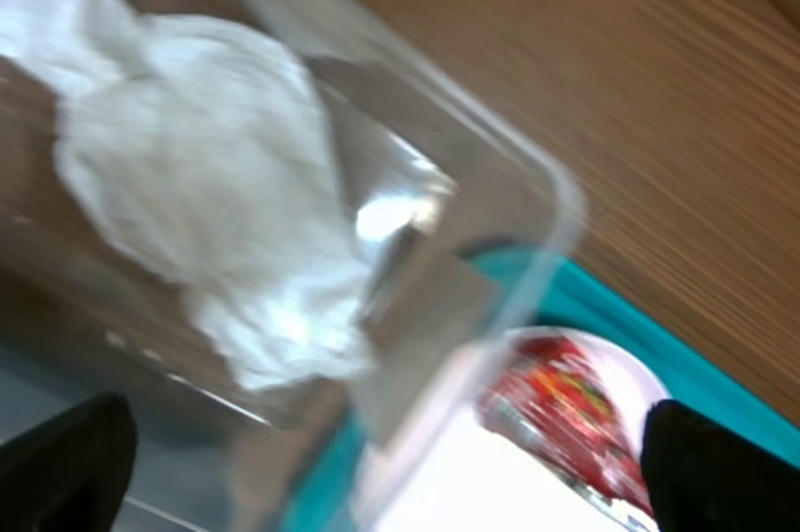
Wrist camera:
How far is the white napkin located at (195, 162) in front of your fingers, counting only the direction they point (centimetres)? Round it. 15 centimeters
Please say if the white napkin located at (195, 162) is on the left or right of the tool. left
